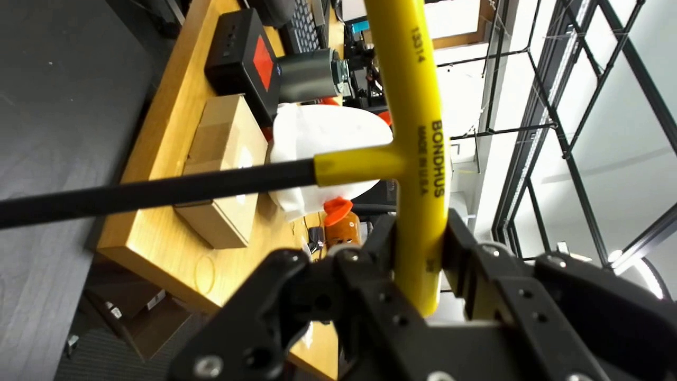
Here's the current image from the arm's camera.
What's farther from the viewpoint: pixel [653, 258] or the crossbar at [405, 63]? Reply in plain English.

Pixel [653, 258] lies farther out.

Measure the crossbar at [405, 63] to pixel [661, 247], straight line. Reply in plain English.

Around 16.2 ft.

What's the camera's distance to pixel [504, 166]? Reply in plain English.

It's roughly 17.4 ft from the lens.

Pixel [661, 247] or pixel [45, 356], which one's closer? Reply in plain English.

Pixel [45, 356] is closer.

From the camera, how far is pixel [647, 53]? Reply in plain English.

The depth is 11.9 ft.

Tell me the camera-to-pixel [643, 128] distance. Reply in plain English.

Roughly 12.6 ft.

